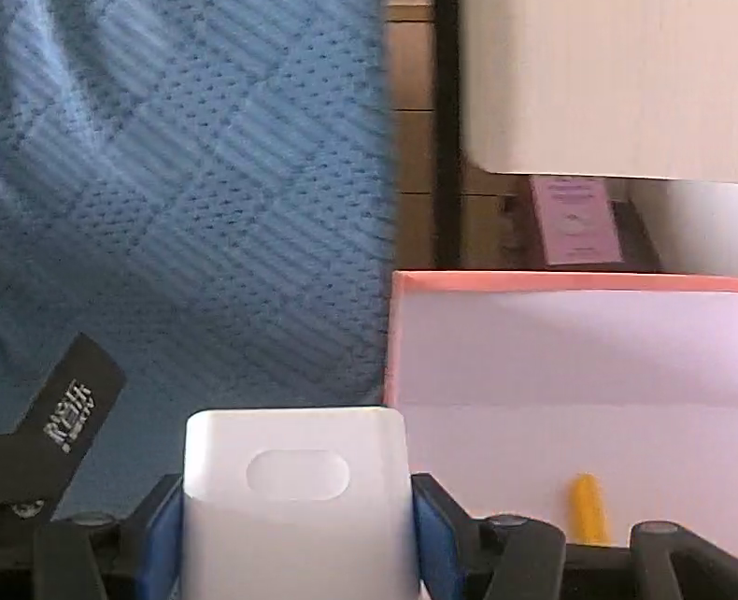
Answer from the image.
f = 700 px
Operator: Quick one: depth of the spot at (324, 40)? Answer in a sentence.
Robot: The scene depth at the spot at (324, 40) is 0.396 metres.
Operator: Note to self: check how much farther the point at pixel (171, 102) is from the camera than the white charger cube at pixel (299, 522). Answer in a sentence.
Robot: The difference in camera distance, the point at pixel (171, 102) minus the white charger cube at pixel (299, 522), is 0.309 metres.
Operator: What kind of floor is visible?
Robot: A brown floor with dark lines
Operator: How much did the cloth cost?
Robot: The photo doesn't show what the cloth cost, so I can't tell.
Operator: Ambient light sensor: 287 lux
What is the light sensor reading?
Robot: The ambient light sensor reads 287 lux.
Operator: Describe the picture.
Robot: A gripper holds a rounded white object in front of a blue textured cloth and an open pink box with a yellow item inside.
